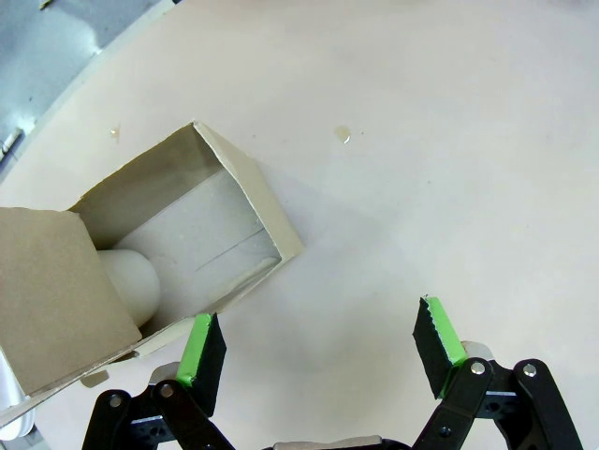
Between the point at <189, 362> and the point at <217, 338>, the one that lies farther from the camera is the point at <217, 338>.
When the point at <299, 240> and the point at <30, 262> are compared by camera distance, the farther is the point at <299, 240>.
The distance between the lens and the point at <314, 61> is 0.245 m.
